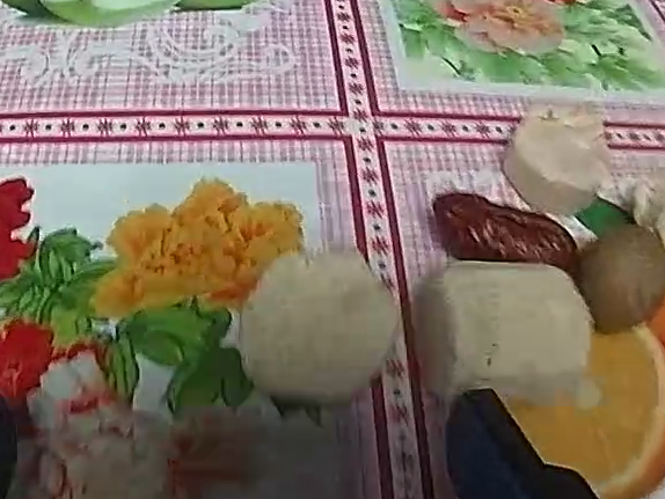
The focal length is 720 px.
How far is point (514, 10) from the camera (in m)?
0.190
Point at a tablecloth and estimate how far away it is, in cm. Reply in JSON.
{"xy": [125, 74], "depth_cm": 17.0}
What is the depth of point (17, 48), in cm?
17.6
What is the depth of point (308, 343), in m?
0.114
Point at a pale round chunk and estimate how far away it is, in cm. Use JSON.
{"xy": [319, 329], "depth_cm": 11.5}
